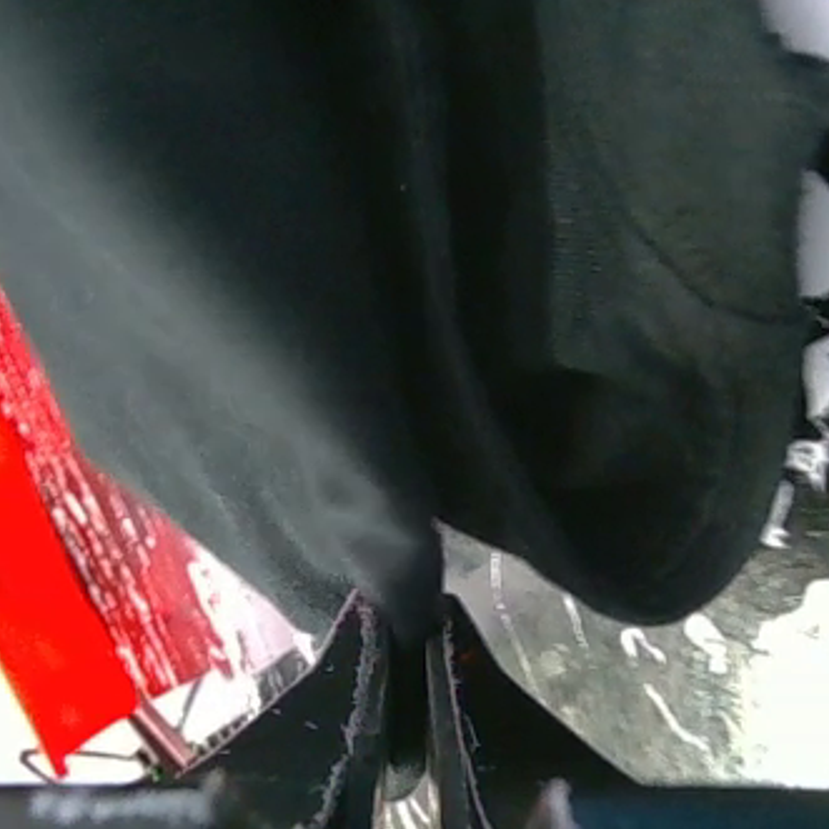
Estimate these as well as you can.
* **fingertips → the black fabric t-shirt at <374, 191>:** 61 millimeters
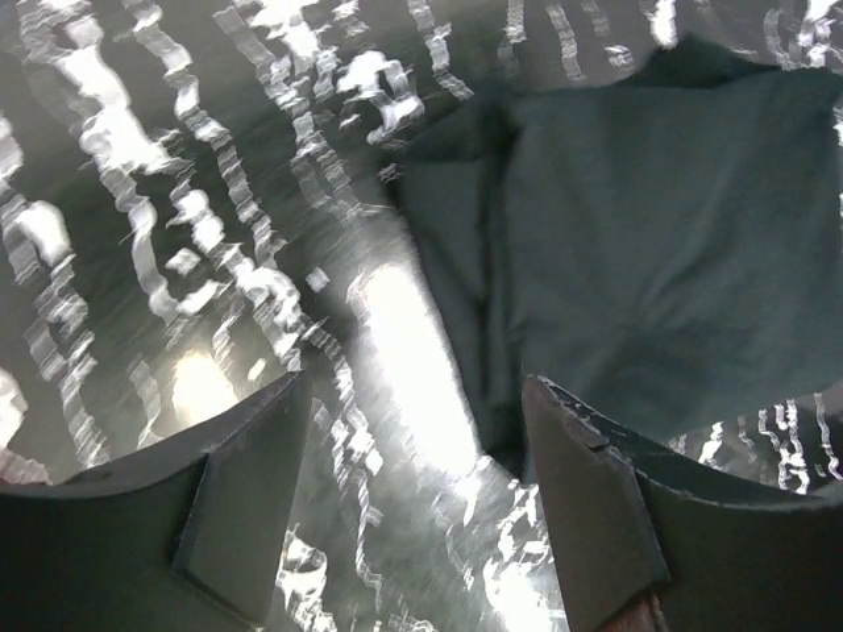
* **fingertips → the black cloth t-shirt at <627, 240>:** 198 millimeters
